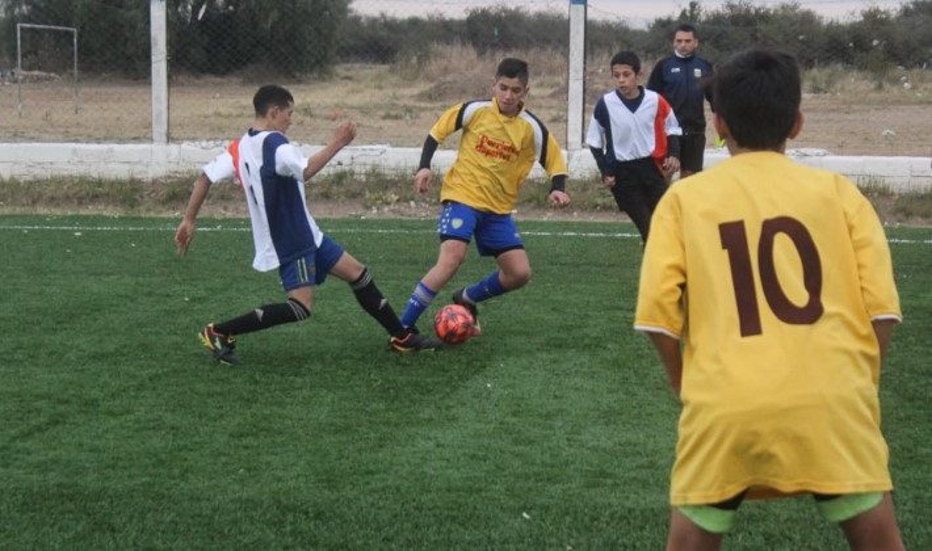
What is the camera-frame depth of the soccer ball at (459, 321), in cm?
1523.8
